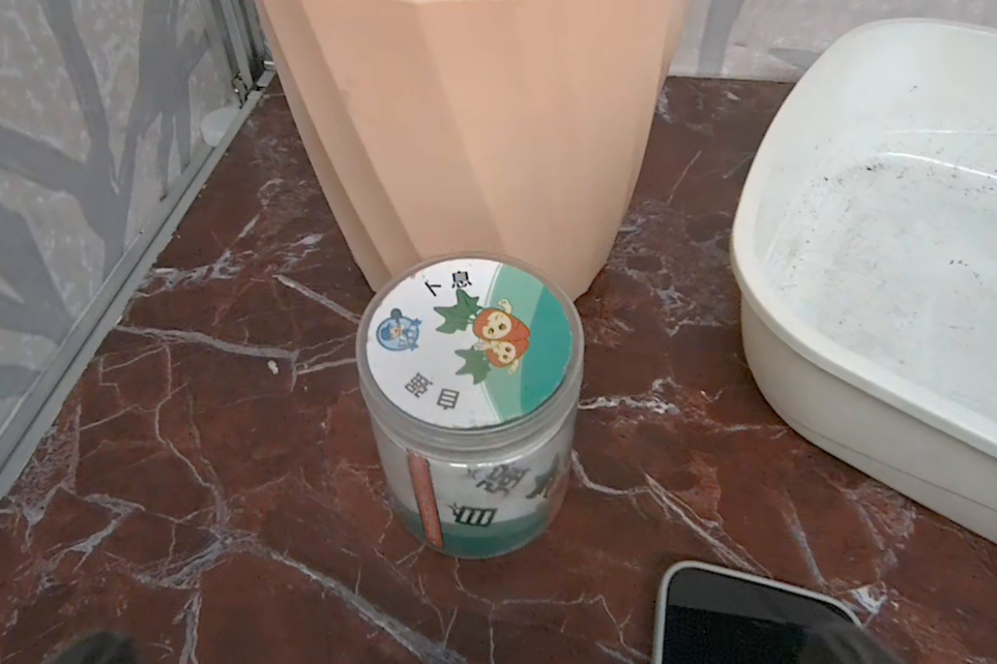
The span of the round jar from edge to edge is 7.1 centimetres.
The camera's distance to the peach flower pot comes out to 24.8 centimetres.
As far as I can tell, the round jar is 25.1 centimetres from the camera.
